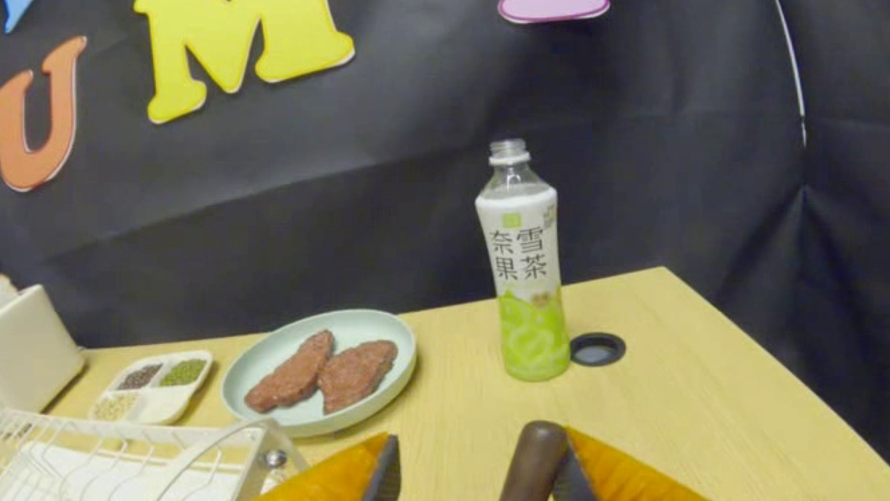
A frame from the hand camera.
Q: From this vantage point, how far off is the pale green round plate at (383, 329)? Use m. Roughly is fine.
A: The range from the camera to the pale green round plate at (383, 329) is 0.46 m.
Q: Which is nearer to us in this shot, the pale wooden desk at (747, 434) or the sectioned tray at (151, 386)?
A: Weighing the pale wooden desk at (747, 434) against the sectioned tray at (151, 386) for camera distance, the nearer is the pale wooden desk.
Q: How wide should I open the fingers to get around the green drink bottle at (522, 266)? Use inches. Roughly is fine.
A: From the image, the width of the green drink bottle at (522, 266) is estimated at 2 in.
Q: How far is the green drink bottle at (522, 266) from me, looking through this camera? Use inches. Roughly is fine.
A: In this image, the depth of the green drink bottle at (522, 266) is roughly 12 in.
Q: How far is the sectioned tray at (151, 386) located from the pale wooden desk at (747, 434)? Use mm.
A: The pale wooden desk at (747, 434) lies at a distance from the sectioned tray at (151, 386) of about 587 mm.
